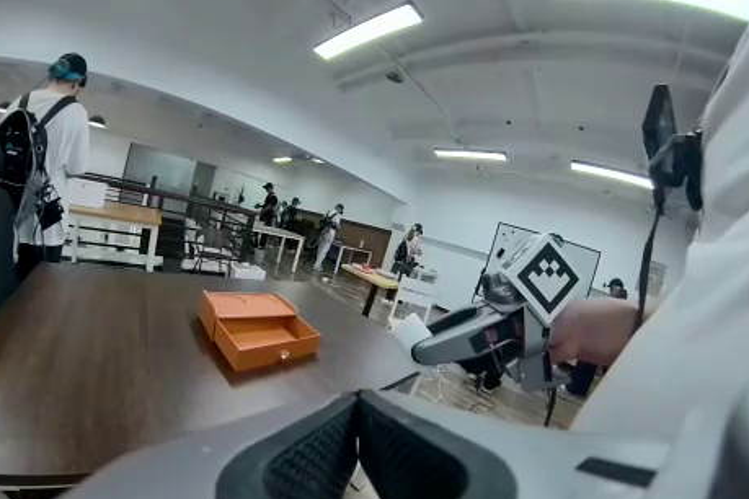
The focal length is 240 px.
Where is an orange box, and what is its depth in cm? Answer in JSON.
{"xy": [257, 330], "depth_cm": 66.4}
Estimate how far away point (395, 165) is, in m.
5.236
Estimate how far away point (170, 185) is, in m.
4.466
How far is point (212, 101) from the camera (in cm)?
259.0
